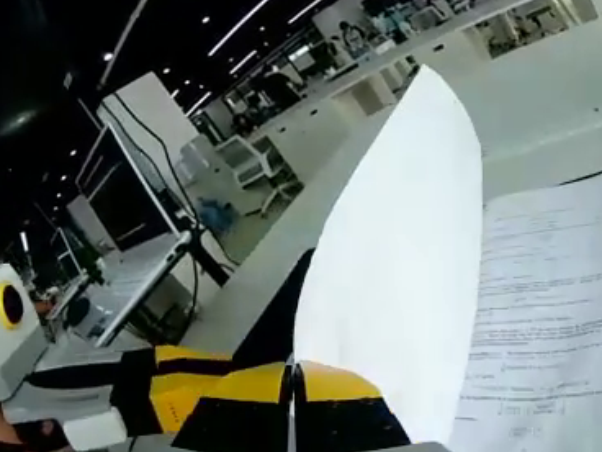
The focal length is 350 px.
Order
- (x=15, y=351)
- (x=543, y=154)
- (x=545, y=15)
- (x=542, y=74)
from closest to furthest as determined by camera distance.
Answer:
(x=15, y=351) < (x=543, y=154) < (x=542, y=74) < (x=545, y=15)

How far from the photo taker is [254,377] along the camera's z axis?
3.96 inches

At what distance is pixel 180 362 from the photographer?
0.609 feet

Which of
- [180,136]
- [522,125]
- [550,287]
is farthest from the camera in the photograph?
[180,136]

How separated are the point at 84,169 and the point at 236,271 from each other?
0.418 meters

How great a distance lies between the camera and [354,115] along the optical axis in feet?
9.180

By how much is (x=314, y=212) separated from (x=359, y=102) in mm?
2521

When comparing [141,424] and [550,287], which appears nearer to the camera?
[141,424]

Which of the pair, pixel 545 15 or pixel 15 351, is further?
pixel 545 15

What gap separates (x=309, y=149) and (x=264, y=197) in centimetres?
85.6

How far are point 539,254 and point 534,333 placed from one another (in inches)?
3.17

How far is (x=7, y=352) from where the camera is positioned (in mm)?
124

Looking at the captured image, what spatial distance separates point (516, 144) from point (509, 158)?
3.8cm

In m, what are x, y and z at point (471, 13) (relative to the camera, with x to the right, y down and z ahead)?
(1.418, -1.703, 2.174)

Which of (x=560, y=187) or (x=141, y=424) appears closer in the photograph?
(x=141, y=424)

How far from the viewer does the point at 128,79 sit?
14.133 ft

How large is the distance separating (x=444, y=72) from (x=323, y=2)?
166.35 inches

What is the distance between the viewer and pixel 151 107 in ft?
13.951

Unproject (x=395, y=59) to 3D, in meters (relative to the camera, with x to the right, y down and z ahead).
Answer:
(0.699, -1.204, 2.252)

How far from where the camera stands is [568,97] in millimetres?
409

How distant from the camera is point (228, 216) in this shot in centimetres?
401.7

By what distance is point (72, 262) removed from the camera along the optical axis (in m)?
1.252

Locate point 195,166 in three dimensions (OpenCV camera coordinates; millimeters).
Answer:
(-1238, -701, 3893)
